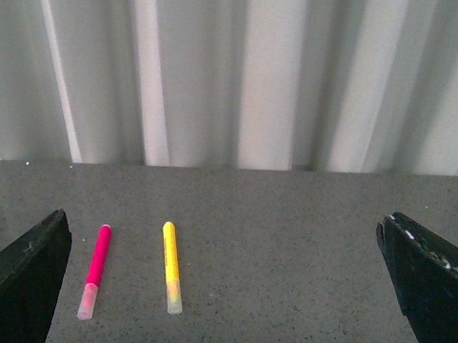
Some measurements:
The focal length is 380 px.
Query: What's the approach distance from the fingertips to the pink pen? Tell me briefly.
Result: The pink pen: 23.9 cm.
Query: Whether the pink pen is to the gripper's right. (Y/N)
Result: N.
